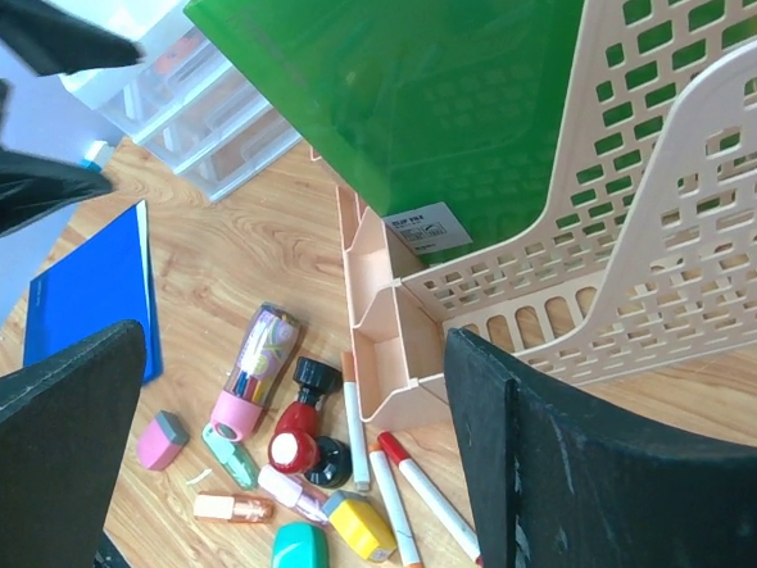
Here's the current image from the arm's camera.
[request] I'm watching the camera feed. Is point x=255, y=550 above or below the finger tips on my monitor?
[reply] below
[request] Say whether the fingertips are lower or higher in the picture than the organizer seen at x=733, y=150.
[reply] lower
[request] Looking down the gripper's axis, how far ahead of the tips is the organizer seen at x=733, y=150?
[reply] 7.9 centimetres
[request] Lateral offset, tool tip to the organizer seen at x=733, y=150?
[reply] right 15.8 centimetres
